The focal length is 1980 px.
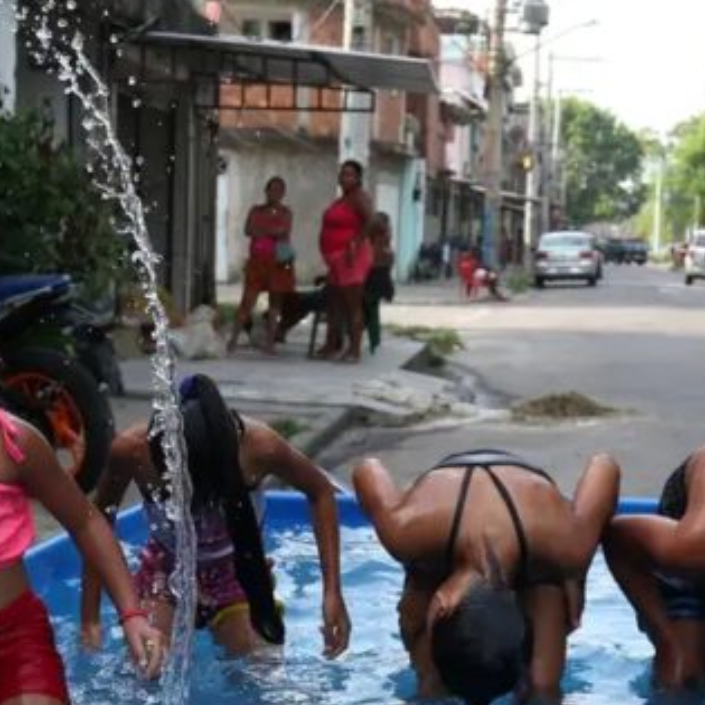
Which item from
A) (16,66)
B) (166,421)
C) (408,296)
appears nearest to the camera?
(166,421)

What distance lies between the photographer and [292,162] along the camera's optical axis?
1817 inches

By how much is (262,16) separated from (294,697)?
139 feet

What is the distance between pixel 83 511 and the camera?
14.8 feet

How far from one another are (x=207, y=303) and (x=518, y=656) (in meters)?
19.5

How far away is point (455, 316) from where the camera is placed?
33255 millimetres

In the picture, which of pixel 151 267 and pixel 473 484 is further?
pixel 151 267

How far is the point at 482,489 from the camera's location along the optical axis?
516cm

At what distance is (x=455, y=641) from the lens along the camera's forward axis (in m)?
4.73

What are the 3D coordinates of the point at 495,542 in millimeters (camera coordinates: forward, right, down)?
(5049, 367, 487)

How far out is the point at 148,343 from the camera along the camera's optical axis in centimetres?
1599

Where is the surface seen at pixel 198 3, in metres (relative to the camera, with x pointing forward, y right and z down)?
(23.71, -1.82, -4.11)

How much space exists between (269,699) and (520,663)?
3.92 ft

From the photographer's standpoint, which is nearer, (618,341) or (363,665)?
(363,665)

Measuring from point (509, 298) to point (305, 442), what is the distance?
101 feet

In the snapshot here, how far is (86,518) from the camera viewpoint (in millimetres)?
4496

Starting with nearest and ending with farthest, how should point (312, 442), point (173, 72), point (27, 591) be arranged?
point (27, 591)
point (312, 442)
point (173, 72)

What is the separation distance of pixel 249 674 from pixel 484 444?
771cm

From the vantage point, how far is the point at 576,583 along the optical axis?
5.33 m

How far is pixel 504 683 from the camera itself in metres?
4.85

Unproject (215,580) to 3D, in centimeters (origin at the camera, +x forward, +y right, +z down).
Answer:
(606, -42, 70)

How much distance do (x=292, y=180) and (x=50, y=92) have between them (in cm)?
2795

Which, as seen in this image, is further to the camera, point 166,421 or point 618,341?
point 618,341
